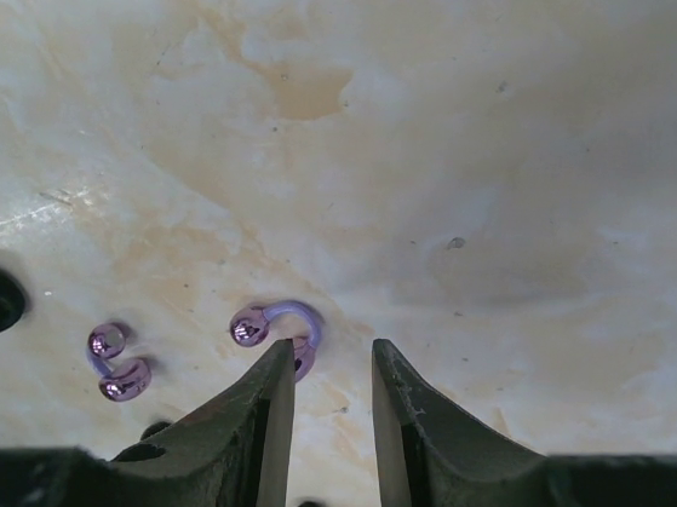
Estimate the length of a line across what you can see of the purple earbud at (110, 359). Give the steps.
Real span ≈ 2.8 cm
Opposite edges: (91, 332), (136, 395)
Span in the image = √((136 − 91)² + (395 − 332)²) = 77 px
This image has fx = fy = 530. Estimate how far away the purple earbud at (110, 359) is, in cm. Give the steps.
Depth = focal length × real span / span in the image = 530 × 2.8 / 77 = 19.3 cm
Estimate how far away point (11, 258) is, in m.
0.179
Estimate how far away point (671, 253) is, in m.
0.140
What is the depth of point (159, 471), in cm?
6.1
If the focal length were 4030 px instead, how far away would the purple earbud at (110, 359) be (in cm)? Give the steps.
Depth = focal length × real span / span in the image = 4030 × 2.8 / 77 = 146.5 cm
